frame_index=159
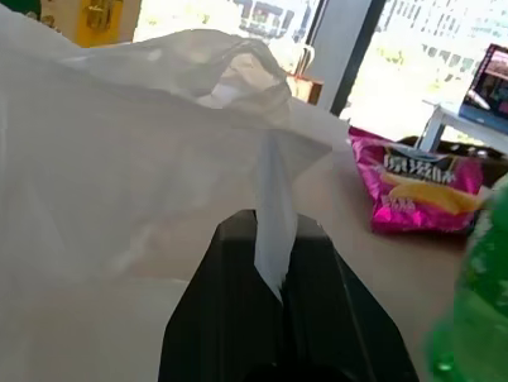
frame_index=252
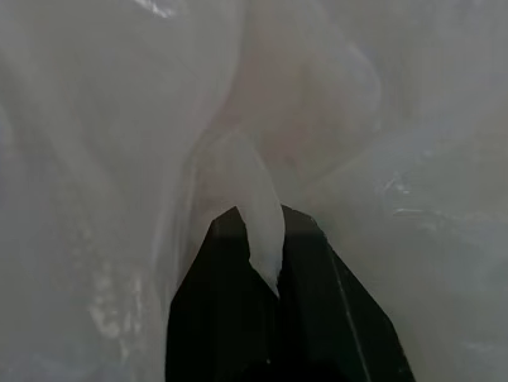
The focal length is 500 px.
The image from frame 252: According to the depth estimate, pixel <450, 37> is 11.0 centimetres from the camera.
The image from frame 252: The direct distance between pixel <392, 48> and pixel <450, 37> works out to 1.2 centimetres.
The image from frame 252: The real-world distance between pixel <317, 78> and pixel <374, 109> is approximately 1.3 centimetres.
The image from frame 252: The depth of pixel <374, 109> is 10.6 centimetres.
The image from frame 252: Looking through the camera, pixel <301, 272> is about 6.9 centimetres away.
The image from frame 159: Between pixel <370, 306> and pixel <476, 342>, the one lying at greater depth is pixel <476, 342>.
